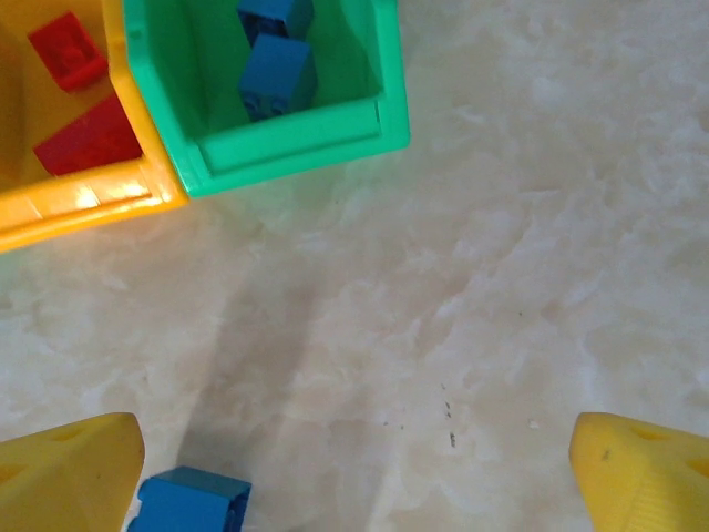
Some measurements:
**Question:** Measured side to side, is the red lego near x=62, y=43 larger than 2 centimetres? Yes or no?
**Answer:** Yes.

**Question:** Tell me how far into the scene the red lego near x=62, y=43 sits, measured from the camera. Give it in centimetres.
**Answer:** That's 26.9 centimetres.

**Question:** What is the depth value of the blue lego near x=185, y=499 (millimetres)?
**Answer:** It's roughly 186 millimetres from the lens.

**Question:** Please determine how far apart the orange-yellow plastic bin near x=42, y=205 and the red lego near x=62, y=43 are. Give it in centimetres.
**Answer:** I'd say 12.1 centimetres.

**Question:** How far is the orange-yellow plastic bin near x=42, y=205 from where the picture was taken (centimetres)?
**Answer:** The camera is 22.0 centimetres from the orange-yellow plastic bin near x=42, y=205.

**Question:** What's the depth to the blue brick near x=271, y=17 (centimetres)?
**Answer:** Maybe 25.2 centimetres.

